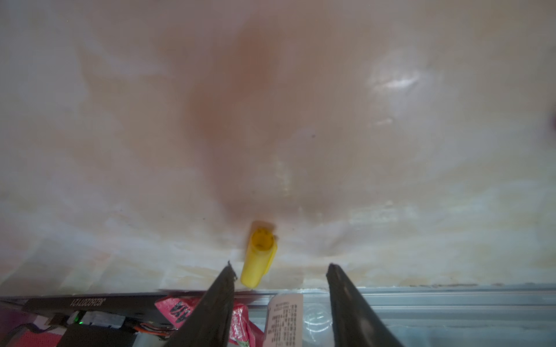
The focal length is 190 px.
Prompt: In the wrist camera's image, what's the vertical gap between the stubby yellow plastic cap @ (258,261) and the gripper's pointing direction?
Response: 0.8 cm up.

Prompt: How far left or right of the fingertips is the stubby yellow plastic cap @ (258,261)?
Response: 0.9 cm to the left.

